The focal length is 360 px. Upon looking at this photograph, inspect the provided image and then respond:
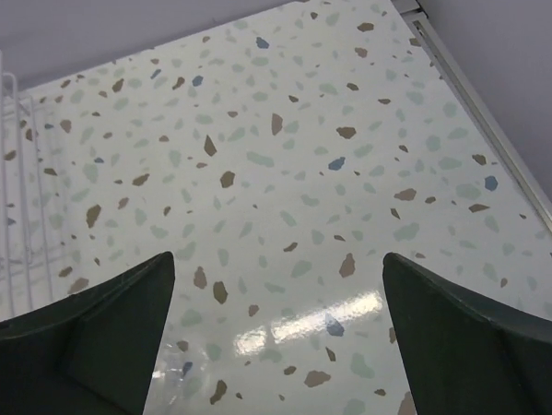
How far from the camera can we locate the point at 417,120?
374 millimetres

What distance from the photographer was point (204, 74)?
425mm

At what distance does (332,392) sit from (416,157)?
0.23 metres

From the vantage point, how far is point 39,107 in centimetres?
42.9

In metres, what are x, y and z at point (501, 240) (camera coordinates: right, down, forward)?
(0.202, 0.029, 0.318)

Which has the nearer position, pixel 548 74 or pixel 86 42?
pixel 548 74

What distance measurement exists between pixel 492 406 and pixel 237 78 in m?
0.40

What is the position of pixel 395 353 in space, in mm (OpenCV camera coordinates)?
(98, 119, 290)

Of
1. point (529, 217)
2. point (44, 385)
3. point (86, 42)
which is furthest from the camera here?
point (86, 42)

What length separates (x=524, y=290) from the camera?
0.30m

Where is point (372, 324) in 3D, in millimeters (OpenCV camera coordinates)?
(81, 98, 301)

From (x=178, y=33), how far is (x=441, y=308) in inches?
18.19

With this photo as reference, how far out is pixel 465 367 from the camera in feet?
0.26

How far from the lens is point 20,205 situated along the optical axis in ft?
1.25

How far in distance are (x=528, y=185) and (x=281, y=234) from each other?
24.3 centimetres

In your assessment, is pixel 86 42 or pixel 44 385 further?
pixel 86 42

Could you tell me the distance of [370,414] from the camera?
0.28 meters

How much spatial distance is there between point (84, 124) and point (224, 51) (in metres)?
0.18

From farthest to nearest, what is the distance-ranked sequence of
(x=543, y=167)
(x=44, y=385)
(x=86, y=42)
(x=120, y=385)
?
1. (x=86, y=42)
2. (x=543, y=167)
3. (x=120, y=385)
4. (x=44, y=385)

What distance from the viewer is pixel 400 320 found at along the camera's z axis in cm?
12.5

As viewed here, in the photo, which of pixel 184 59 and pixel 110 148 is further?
pixel 184 59

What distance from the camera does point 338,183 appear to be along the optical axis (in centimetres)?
35.4

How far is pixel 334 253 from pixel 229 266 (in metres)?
0.10
